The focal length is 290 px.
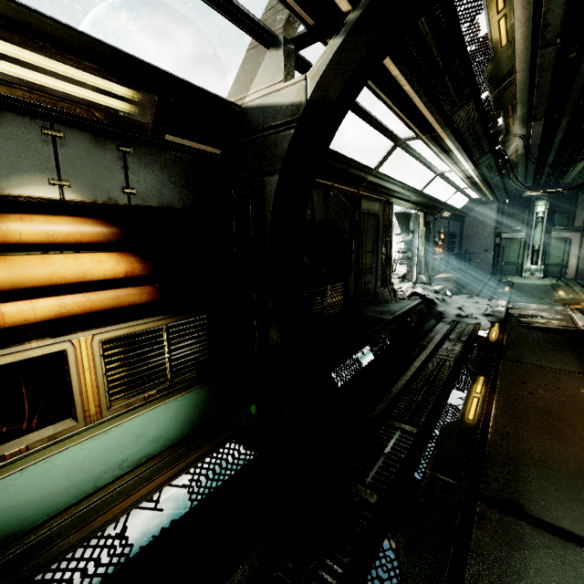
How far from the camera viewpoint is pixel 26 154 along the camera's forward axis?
86.1 inches

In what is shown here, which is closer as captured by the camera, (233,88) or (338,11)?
(338,11)

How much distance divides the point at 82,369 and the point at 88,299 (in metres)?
0.62

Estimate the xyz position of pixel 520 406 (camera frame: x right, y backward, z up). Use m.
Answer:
(2.96, -3.78, -1.48)

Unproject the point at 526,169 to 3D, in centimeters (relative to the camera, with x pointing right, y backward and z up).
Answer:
(973, -1214, 510)

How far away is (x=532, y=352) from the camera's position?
18.2ft

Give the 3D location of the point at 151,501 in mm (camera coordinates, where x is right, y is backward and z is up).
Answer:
(-1023, -2133, -1530)

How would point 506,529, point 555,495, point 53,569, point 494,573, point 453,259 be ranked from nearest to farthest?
1. point 53,569
2. point 494,573
3. point 506,529
4. point 555,495
5. point 453,259

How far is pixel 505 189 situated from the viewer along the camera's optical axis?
43.3 feet

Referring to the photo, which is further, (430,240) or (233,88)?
(430,240)

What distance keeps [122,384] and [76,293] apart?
1.04m

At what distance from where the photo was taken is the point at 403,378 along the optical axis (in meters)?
4.59

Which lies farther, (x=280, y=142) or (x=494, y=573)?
(x=280, y=142)

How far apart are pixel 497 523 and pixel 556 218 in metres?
18.4

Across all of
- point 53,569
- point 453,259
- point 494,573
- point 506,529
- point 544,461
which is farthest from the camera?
point 453,259

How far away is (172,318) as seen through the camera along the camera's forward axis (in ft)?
10.7

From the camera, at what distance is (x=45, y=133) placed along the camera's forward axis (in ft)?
7.42

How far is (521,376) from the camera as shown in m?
4.60

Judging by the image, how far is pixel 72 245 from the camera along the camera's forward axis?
259cm

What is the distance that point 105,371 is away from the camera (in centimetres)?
278

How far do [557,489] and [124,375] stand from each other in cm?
416

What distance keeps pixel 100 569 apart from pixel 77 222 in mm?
3466

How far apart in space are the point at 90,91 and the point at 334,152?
138 inches
